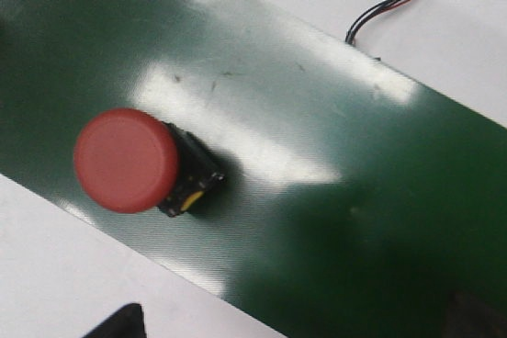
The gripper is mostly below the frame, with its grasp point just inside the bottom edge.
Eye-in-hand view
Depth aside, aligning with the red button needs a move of 64 millimeters to the left and 32 millimeters up.
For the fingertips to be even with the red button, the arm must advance 64 millimeters.
